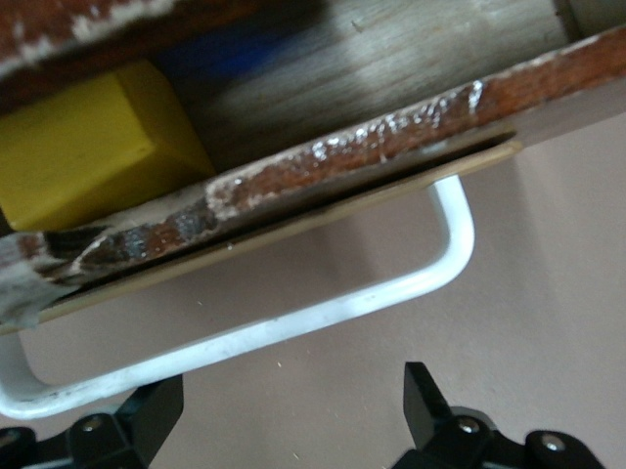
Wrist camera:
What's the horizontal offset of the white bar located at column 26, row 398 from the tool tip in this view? 3.4 in left
